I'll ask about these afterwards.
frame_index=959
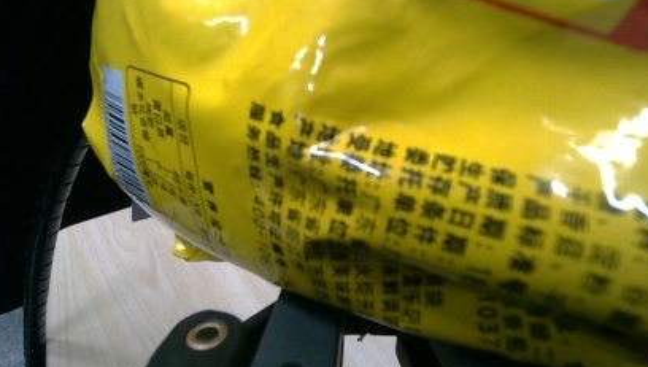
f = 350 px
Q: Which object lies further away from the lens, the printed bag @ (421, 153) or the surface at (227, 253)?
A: surface at (227, 253)
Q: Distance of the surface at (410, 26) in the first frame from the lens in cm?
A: 5.1
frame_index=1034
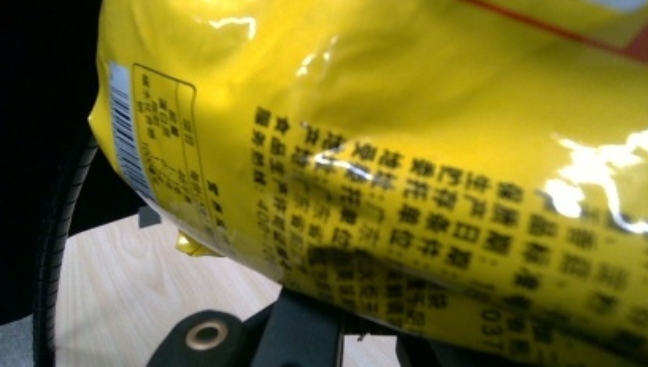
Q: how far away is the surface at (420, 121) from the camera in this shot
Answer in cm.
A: 5.3
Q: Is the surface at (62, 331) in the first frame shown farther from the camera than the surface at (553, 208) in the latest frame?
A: yep
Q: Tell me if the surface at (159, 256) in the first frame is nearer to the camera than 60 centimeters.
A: yep
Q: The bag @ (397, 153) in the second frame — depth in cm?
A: 5.2
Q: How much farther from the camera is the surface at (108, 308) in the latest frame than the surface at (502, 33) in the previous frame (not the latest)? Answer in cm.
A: 20.6
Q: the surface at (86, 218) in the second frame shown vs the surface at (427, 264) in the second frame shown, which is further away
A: surface at (86, 218) in the second frame shown
